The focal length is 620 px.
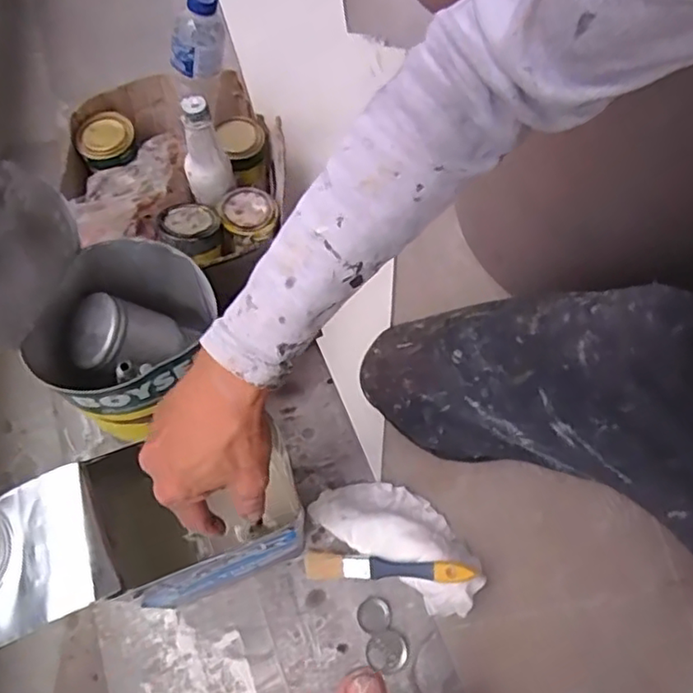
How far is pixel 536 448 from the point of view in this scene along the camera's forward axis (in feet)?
1.840

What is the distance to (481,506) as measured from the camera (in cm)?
68.5

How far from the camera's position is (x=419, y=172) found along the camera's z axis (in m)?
0.343

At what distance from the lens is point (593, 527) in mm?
680

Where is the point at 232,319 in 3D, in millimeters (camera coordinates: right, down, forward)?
(-70, -16, 376)

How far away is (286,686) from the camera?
61.7 centimetres

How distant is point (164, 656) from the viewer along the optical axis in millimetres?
624

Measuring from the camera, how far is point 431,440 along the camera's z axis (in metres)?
0.628

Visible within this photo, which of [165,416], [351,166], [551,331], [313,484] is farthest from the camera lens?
[313,484]

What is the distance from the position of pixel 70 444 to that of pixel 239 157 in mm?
404

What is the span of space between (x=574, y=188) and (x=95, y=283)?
1.792 ft

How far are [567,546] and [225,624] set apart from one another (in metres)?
0.375

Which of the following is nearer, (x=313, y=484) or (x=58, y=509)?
(x=58, y=509)

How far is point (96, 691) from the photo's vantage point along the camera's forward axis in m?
0.602

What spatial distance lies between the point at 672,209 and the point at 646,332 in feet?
0.881

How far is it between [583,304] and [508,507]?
252 mm

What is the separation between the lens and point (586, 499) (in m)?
0.683

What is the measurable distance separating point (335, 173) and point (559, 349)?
0.280m

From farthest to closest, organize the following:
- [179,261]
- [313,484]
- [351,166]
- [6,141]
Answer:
[6,141] > [313,484] > [179,261] > [351,166]

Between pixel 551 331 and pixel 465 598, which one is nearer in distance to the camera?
pixel 551 331

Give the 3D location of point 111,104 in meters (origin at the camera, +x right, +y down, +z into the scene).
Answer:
(-0.294, -0.303, 0.772)

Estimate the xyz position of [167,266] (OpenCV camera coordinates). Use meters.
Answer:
(-0.182, -0.082, 0.626)

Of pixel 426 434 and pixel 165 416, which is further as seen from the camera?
pixel 426 434
